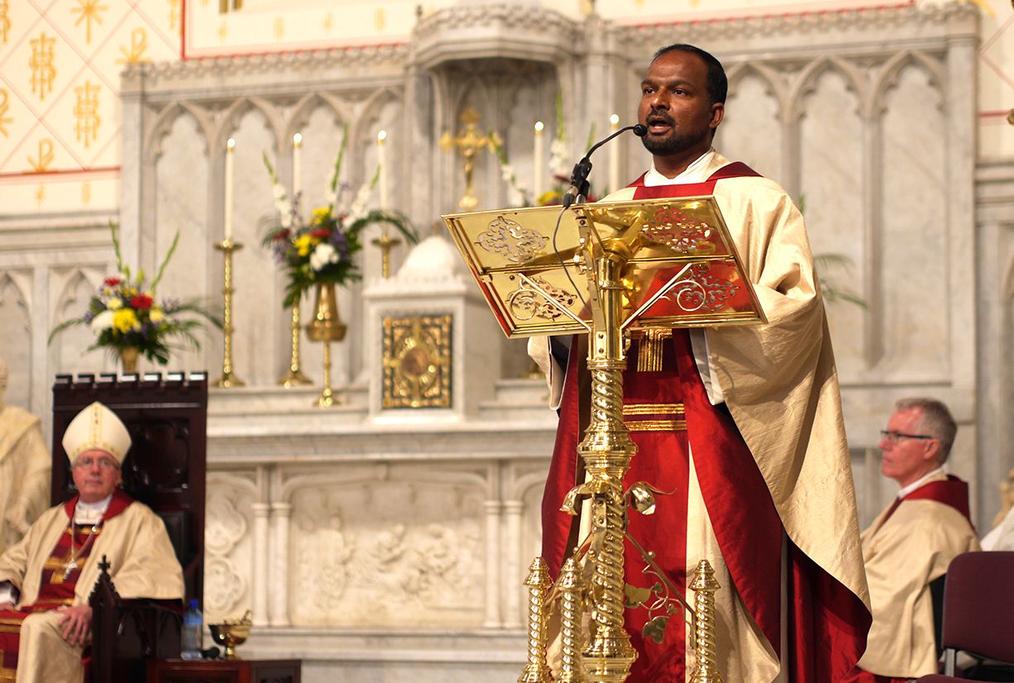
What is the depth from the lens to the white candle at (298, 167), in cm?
1670.3
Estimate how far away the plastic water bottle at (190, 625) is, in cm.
1272.7
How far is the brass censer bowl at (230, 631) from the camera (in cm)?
1269.5
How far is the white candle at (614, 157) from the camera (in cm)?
1541.4
